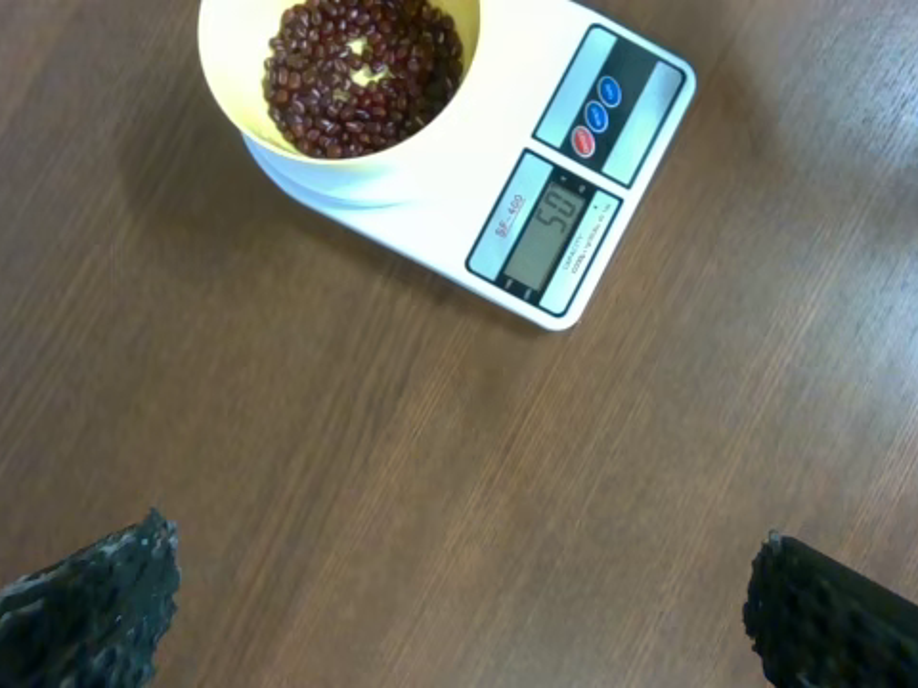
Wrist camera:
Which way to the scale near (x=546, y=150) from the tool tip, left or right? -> right
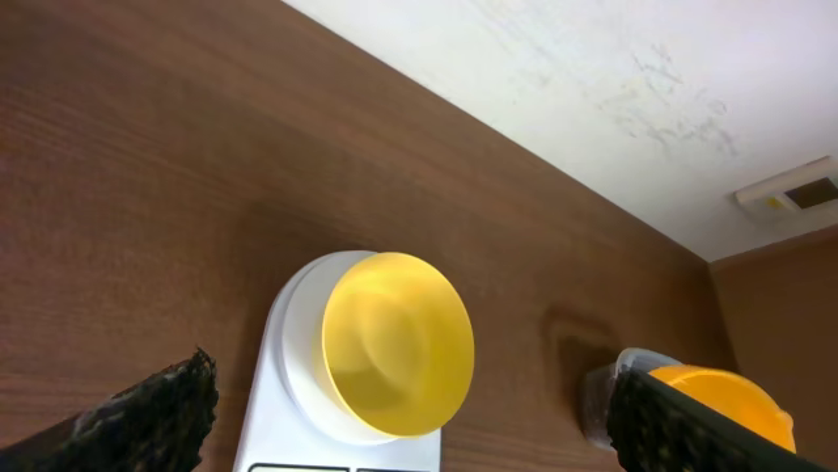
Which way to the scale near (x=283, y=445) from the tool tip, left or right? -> left
